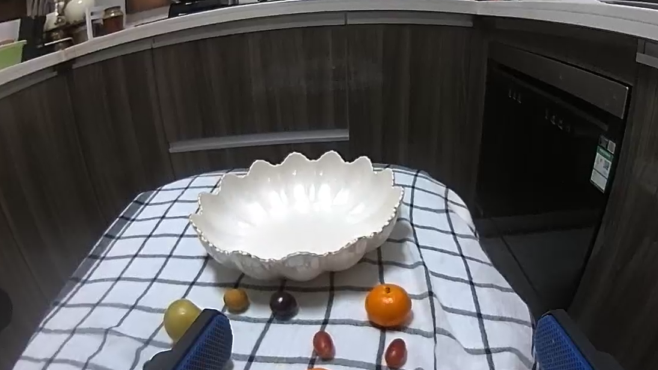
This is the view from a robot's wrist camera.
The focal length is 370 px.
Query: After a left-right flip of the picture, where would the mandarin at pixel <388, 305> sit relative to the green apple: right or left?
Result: Left
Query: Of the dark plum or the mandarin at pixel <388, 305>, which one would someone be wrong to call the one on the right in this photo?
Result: The dark plum
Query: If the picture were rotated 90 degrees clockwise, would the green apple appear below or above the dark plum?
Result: Above
